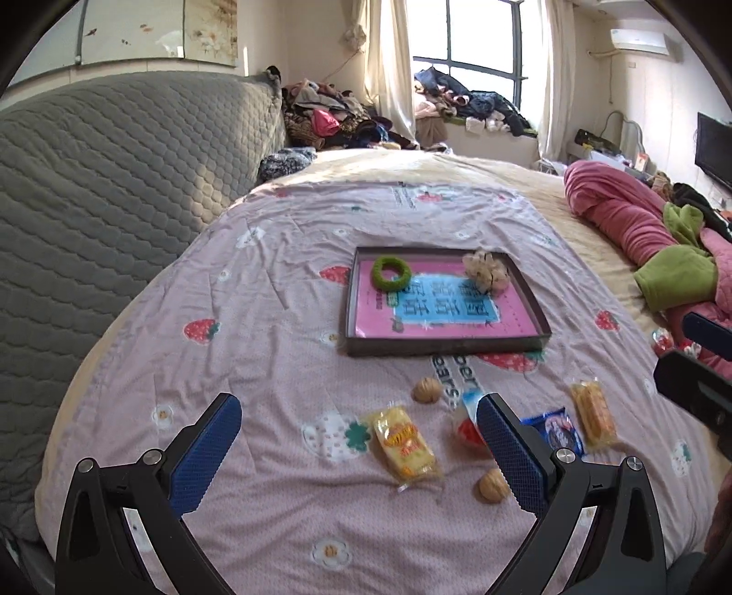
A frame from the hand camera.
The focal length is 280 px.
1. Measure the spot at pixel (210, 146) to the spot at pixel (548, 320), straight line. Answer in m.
1.097
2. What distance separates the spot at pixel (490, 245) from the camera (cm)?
57.5
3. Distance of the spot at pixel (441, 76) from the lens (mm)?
2151
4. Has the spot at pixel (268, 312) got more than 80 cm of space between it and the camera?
No
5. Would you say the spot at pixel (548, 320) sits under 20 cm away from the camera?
No
